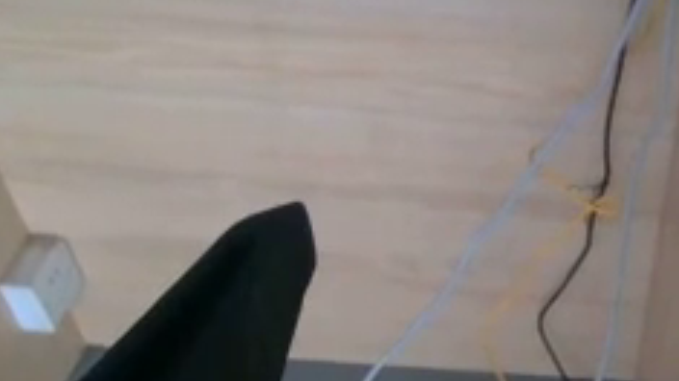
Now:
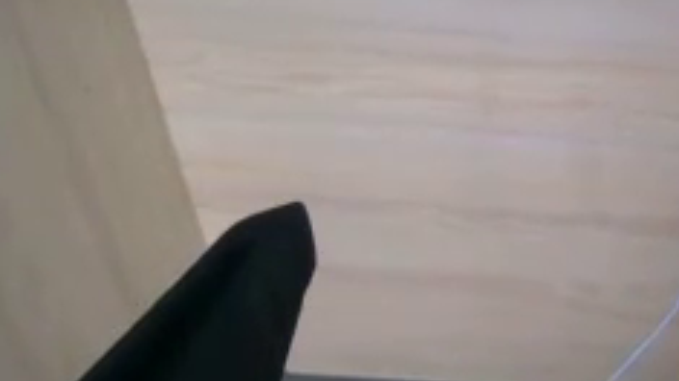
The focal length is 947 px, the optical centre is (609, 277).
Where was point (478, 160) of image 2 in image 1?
[272, 129]
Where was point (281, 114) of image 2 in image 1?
[72, 81]
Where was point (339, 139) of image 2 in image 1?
[133, 108]
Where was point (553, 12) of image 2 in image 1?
out of view
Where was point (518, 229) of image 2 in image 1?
[326, 201]
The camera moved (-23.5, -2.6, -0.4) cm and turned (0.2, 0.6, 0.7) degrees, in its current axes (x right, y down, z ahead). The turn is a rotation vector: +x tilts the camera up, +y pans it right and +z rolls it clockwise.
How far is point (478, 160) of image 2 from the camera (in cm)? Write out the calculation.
In image 1: (272, 129)
Lens distortion: small
Corrected for the turn = (272, 129) rotated by (-0.2, -0.6, -0.7) degrees = (259, 136)
Parallax in x = 259 - 478 = -219 px
Pixels from centre = 259 - 609 = -350 px
Depth = (focal length * move right - pixels from centre * move ahead) / parallax = (947 * (-23.5) - (-350) * (-0.4)) / (-219) = (-22254.5 - 140) / (-219) = -22394.5 / (-219) = 102.3 cm
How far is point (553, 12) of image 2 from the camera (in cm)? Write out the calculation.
In image 1: out of view, so can't triangulate
Depth ≈ 88.6 cm
